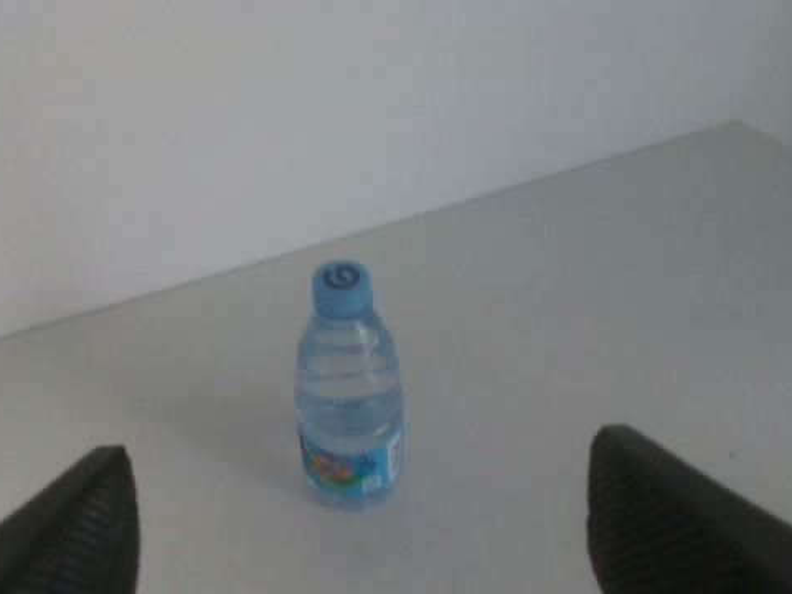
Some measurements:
Looking at the picture, what's the actual width of the bottle at pixel (348, 380) in inches? Just the number. 2.4
Width of the blue cap at pixel (340, 278) please. Answer in inches. Just the number. 1.2
Depth reading at the blue cap at pixel (340, 278) in inches? Just the number. 15.7
What depth does the camera see the bottle at pixel (348, 380) at in inches? Just the number. 16.4
